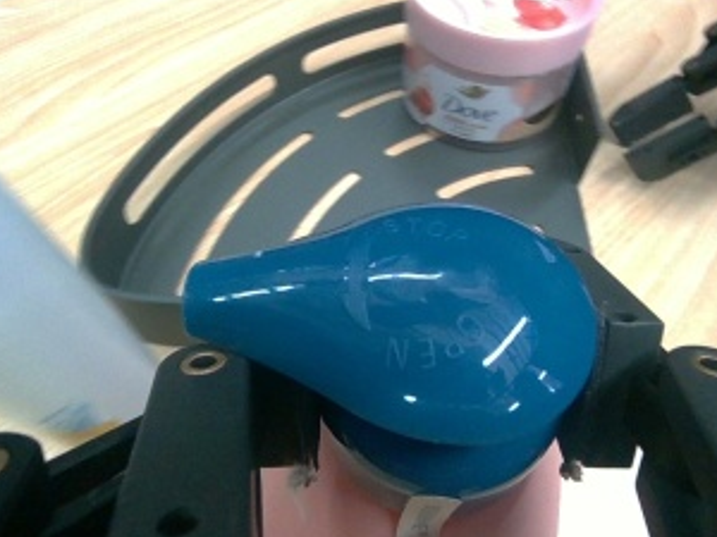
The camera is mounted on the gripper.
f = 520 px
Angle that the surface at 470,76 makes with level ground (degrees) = 88
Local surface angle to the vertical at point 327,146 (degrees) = 90
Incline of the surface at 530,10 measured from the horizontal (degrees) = 2
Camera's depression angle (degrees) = 58
